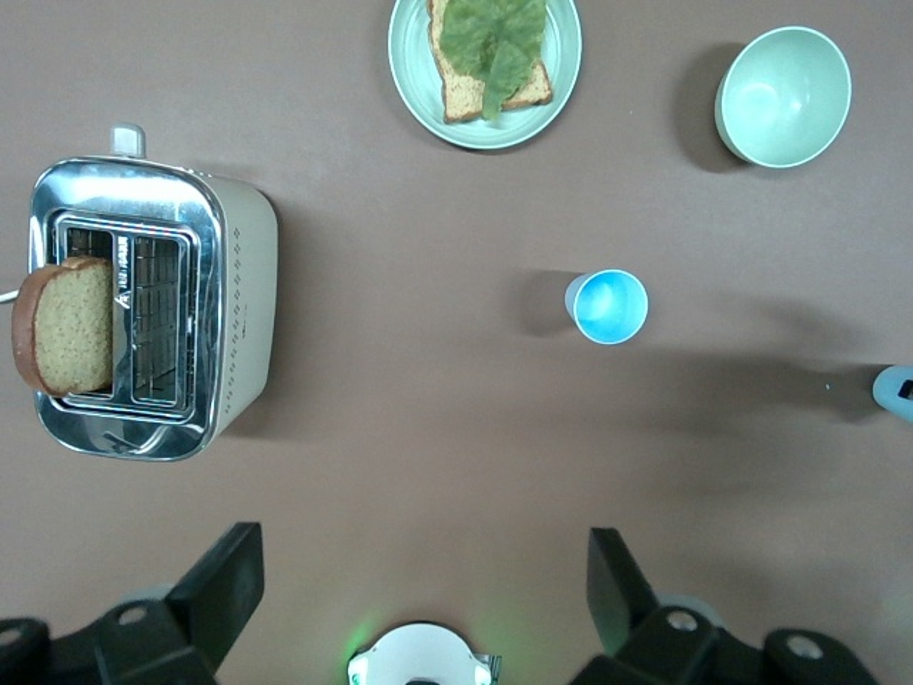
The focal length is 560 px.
Operator: Horizontally speaking, is the toaster between the blue cup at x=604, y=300 and the left edge of the image?
Robot: Yes.
Operator: From the camera's angle, does the toaster head right if it's pushed away from the blue cup?
Robot: No.
